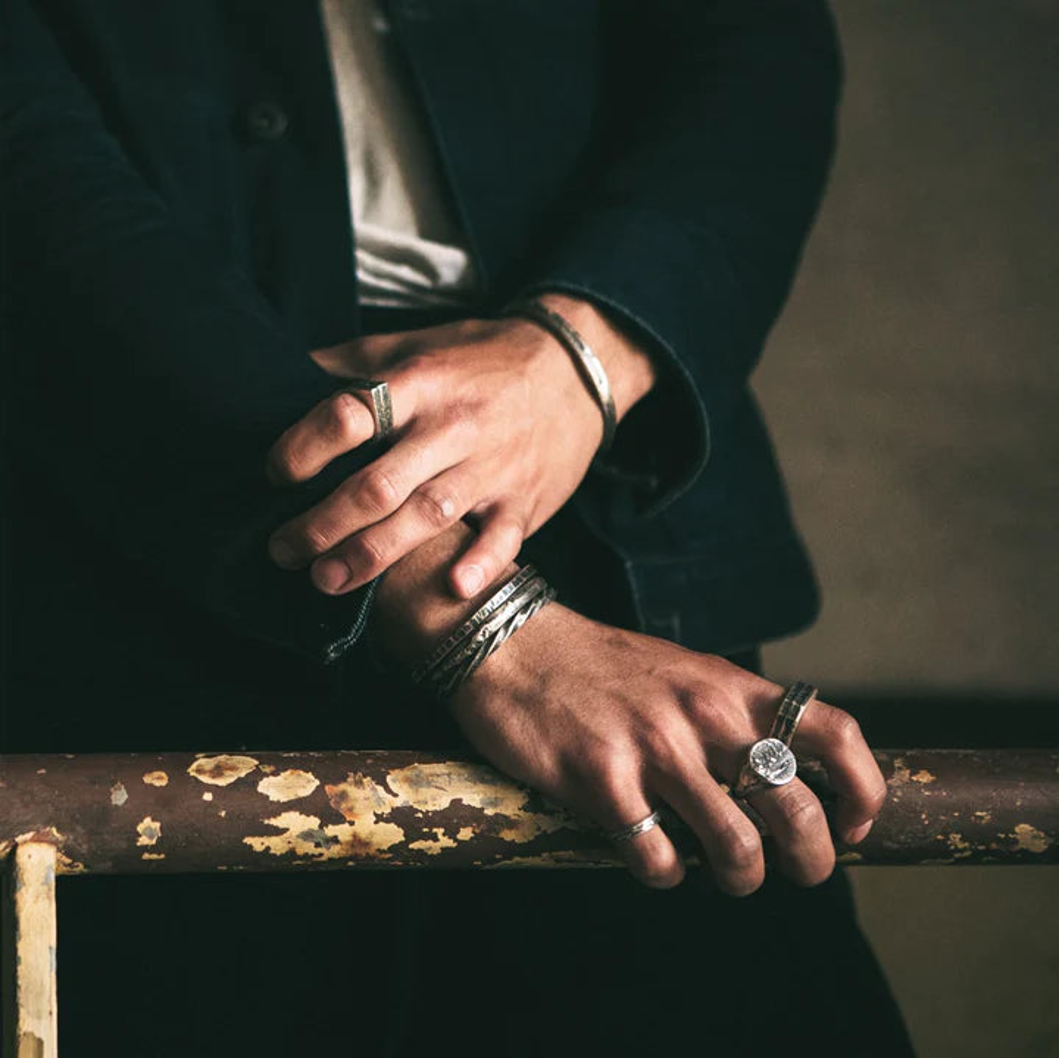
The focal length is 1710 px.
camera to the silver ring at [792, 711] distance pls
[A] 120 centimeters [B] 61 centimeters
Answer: [B] 61 centimeters
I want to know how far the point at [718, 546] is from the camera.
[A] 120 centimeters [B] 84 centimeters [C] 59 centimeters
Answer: [B] 84 centimeters
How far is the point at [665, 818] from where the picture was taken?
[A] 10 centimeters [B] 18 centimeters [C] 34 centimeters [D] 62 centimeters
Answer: [D] 62 centimeters
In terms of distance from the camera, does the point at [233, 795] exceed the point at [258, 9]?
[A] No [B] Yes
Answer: [A] No
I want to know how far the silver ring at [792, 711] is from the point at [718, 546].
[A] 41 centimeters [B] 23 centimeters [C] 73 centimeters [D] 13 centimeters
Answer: [B] 23 centimeters
